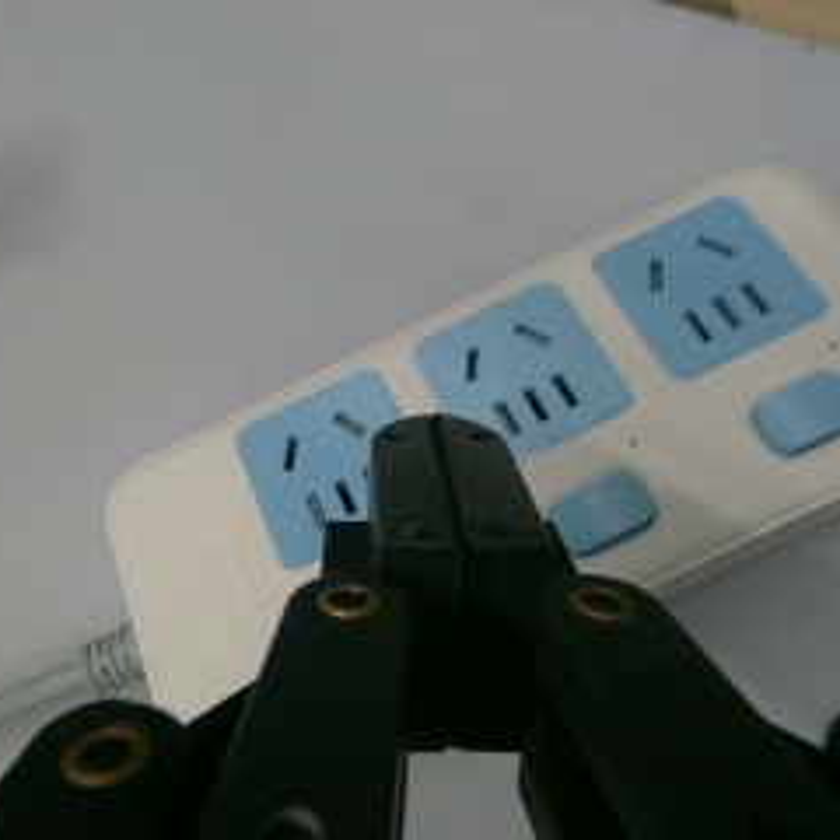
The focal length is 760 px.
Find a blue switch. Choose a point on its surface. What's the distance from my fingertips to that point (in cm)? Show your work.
Where the fingertips would meet: at (412, 464), depth ~ 11.2 cm
Blue switch: at (600, 509), depth ~ 13.9 cm
Forward = object depth - fingertip depth = 13.9 - 11.2 = 2.7 cm
Right of the fingertips ~ 3.6 cm
Down from the fingertips ~ 1.0 cm
Total distance = sqrt(forward**2 + right**2 + down**2) = sqrt(2.7**2 + 3.6**2 + 1.0**2) = 4.6 cm
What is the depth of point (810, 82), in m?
0.199
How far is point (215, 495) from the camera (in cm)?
15.8
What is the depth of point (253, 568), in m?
0.149
